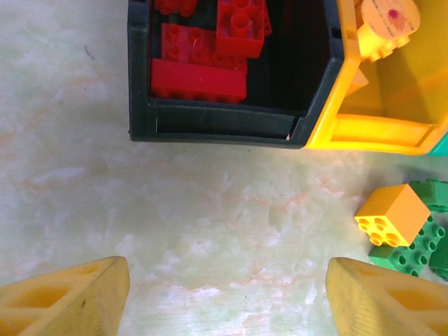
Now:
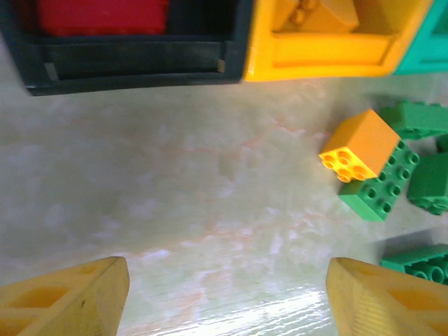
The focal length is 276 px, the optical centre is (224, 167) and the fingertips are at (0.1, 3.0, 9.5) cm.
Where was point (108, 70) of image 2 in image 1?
[198, 128]
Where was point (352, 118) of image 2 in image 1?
[387, 188]
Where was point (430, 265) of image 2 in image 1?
out of view
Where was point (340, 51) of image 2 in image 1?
[387, 133]
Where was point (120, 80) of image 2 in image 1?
[206, 137]
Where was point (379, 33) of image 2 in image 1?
[420, 121]
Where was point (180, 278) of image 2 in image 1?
[225, 317]
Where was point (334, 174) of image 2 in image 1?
[366, 236]
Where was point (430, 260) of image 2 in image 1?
out of view
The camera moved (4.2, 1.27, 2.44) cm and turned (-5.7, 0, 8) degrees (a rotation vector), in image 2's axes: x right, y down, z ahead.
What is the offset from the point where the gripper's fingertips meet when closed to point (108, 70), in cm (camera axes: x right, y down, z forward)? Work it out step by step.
Same point in image 1: (198, 128)
Lens distortion: small
With the camera's turn undone = (198, 128) rotated by (5.7, 0, -8) degrees = (190, 104)
Disparity in x = 190 − 108 = 82 px
Pixels from centre = 190 − 224 = -34 px
Depth = (focal length × move right − pixels from centre × move ahead) ÷ disparity = (276 × 4.2 − (-34) × 2.44) ÷ 82 = (1159.2 − (-82.96)) ÷ 82 = 1242.16 ÷ 82 = 15.1 cm
Right of the camera = (x − centre x) × depth ÷ focal length = (108 − 224) × 15.1 ÷ 276 = -6.3 cm
Down from the camera = (y − centre y) × depth ÷ focal length = (70 − 167) × 15.1 ÷ 276 = -5.3 cm
Offset = (right, down, depth) − fingertips = (-6.3, -5.3, 15.1) − (0.1, 3.0, 9.5) = (-6.4, -8.3, 5.6) cm
If I closed now, would that point be between the fingertips? no
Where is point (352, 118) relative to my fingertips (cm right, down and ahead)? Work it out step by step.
Same point in image 1: (387, 188)
Lens distortion: small
With the camera's turn undone = (387, 188) rotated by (5.7, 0, -8) degrees = (387, 138)
Disparity in x = 387 − 352 = 35 px
Pixels from centre = 387 − 224 = 163 px
Depth = (focal length × move right − pixels from centre × move ahead) ÷ disparity = (276 × 4.2 − 163 × 2.44) ÷ 35 = (1159.2 − 397.72) ÷ 35 = 761.48 ÷ 35 = 21.8 cm
Right of the camera = (x − centre x) × depth ÷ focal length = (352 − 224) × 21.8 ÷ 276 = 10.1 cm
Down from the camera = (y − centre y) × depth ÷ focal length = (118 − 167) × 21.8 ÷ 276 = -3.9 cm
Offset = (right, down, depth) − fingertips = (10.1, -3.9, 21.8) − (0.1, 3.0, 9.5) = (10.0, -6.9, 12.3) cm
If I closed now, would that point be between the fingertips? no
